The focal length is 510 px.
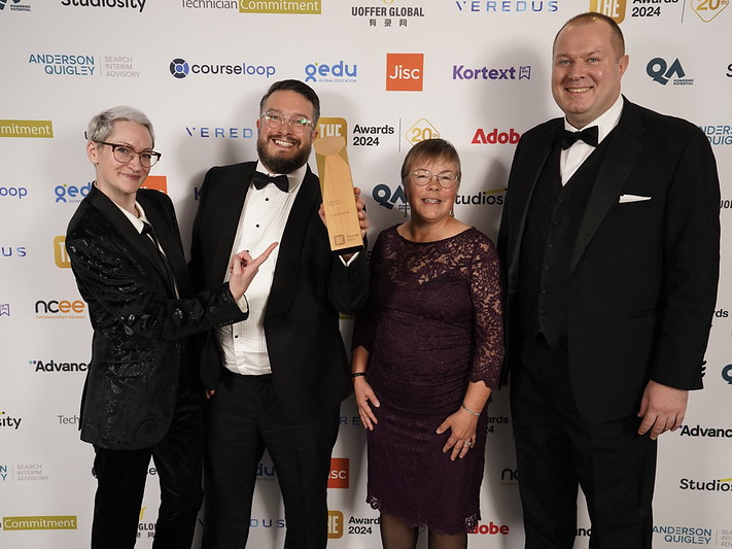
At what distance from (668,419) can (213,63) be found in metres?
2.06

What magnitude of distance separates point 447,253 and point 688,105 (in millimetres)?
1245

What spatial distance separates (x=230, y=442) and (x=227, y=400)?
153 mm

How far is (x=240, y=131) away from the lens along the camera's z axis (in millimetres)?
2092

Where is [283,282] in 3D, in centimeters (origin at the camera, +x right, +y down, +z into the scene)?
(-28, 3, 173)

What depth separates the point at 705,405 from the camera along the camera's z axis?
2.27 metres

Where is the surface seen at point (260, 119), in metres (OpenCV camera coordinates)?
(-0.37, -0.54, 1.79)

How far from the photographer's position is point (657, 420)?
63.0 inches

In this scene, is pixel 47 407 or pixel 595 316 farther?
pixel 47 407

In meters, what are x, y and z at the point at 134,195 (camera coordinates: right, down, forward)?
(-0.75, -0.26, 1.63)

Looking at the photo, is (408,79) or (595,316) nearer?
(595,316)

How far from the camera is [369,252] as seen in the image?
224cm

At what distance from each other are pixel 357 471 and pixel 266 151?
4.86ft

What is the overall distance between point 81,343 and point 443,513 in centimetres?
166

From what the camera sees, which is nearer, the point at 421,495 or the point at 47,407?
the point at 421,495

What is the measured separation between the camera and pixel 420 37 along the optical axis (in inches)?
80.4

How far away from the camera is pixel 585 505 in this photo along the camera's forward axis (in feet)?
7.68

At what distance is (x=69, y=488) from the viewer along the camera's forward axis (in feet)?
7.53

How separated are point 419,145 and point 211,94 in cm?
91

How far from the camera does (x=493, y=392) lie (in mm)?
2275

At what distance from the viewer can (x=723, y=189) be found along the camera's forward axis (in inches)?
84.3
